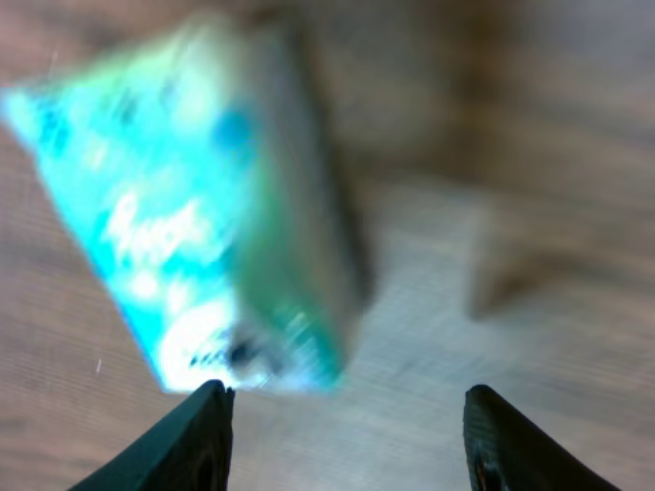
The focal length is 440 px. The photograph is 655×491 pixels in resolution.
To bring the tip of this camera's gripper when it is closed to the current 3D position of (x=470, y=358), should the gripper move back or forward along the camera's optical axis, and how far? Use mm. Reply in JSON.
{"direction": "forward", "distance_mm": 18}

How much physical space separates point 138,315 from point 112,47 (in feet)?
0.194

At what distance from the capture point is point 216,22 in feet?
0.300

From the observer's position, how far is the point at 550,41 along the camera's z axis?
7.6cm

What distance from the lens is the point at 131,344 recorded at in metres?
0.146

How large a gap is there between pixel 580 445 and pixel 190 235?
11.5 centimetres

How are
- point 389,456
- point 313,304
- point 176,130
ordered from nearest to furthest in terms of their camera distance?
point 176,130 → point 313,304 → point 389,456

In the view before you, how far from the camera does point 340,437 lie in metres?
0.140

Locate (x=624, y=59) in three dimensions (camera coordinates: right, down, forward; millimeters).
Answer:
(53, -33, 74)

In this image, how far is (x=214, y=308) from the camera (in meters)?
0.089

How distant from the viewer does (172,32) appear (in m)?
0.095

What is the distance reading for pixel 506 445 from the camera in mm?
69

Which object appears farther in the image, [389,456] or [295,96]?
[389,456]

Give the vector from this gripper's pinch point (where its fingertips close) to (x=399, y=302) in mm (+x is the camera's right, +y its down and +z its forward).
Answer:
(11, -20, 16)

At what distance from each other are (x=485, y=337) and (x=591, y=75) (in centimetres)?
6.4

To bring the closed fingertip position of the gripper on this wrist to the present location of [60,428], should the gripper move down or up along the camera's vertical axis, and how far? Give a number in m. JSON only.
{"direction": "down", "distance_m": 0.038}

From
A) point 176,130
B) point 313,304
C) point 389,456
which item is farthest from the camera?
point 389,456

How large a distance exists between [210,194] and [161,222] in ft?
0.039

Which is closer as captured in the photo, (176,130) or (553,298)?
(176,130)

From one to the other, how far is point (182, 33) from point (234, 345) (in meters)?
0.066

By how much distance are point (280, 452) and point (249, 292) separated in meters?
0.090

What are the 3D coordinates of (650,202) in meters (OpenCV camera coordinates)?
(0.065, -0.009, 0.083)

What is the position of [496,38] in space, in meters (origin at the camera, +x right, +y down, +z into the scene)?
(0.031, -0.038, 0.078)

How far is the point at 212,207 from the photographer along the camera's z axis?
0.262ft

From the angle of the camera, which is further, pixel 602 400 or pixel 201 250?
pixel 602 400

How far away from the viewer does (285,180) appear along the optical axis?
0.088m

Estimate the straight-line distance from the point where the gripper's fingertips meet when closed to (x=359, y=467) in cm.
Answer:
6.3
